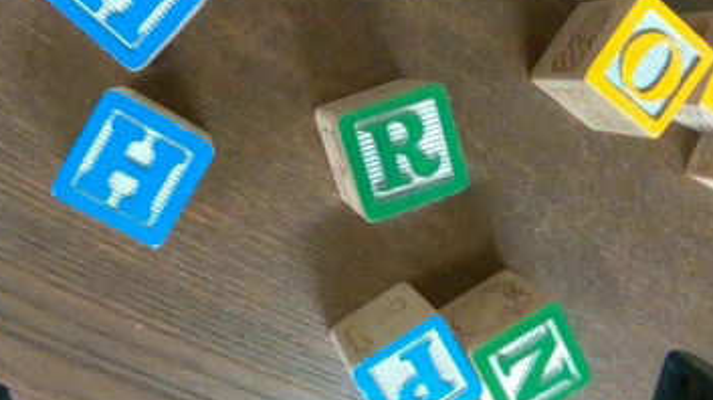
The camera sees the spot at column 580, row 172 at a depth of 8.7 in.
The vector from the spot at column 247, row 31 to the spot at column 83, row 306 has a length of 3.7 in.
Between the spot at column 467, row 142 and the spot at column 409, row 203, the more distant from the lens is the spot at column 467, row 142.
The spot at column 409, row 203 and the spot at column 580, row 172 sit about 3.0 in from each other.
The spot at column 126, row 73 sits 7.1 in from the camera.
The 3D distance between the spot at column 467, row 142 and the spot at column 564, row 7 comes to 2.1 in.
